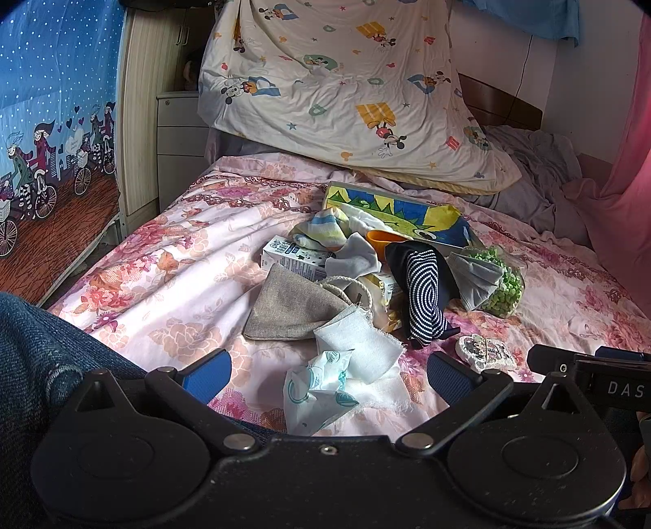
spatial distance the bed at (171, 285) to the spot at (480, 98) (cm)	168.5
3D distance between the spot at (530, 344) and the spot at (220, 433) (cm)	50.8
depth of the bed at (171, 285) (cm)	35.1
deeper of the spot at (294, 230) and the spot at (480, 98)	spot at (480, 98)
